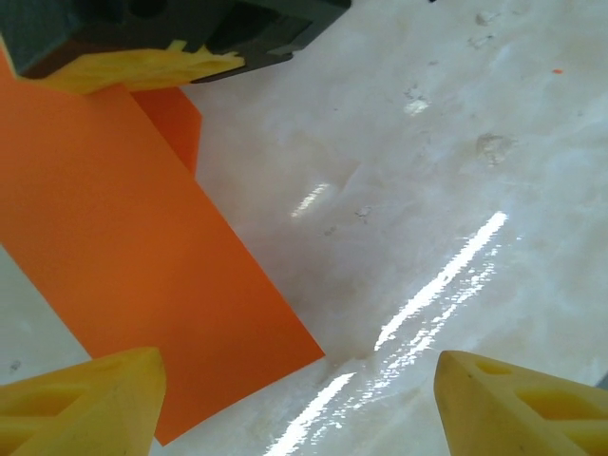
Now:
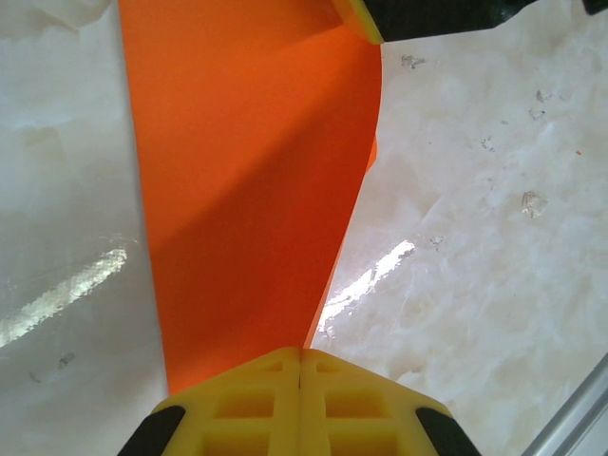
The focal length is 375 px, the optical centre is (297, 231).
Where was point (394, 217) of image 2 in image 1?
[305, 196]
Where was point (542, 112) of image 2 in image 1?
[489, 37]
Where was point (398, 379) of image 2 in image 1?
[340, 367]
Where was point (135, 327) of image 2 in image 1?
[65, 334]
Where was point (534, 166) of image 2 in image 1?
[488, 103]
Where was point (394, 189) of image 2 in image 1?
[300, 167]
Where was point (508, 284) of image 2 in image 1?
[474, 248]
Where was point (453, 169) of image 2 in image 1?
[372, 131]
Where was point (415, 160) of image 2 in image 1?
[321, 131]
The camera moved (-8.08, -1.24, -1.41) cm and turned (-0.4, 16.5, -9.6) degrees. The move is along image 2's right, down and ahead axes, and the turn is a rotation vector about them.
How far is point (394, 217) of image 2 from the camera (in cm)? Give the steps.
Match in image 1: (305, 196)
Lens distortion: small
Without the rotation = (305, 196) rotated by (0.4, -16.5, 9.6) degrees = (201, 185)
Parallax in x = 201 - 394 = -193 px
Pixels from centre = 201 - 297 = -96 px
Depth = (focal length · move right - pixels from centre · move ahead) / parallax = (375 · (-8.08) - (-96) · (-1.41)) / (-193) = (-3030 - 135.36) / (-193) = -3165.36 / (-193) = 16.4 cm
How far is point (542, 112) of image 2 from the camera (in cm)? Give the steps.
Match in image 1: (489, 37)
Lens distortion: small
Without the rotation = (489, 37) rotated by (0.4, -16.5, 9.6) degrees = (394, 77)
Parallax in x = 394 - 542 = -148 px
Pixels from centre = 394 - 297 = 97 px
Depth = (focal length · move right - pixels from centre · move ahead) / parallax = (375 · (-8.08) - 97 · (-1.41)) / (-148) = (-3030 - (-136.77)) / (-148) = -2893.23 / (-148) = 19.5 cm
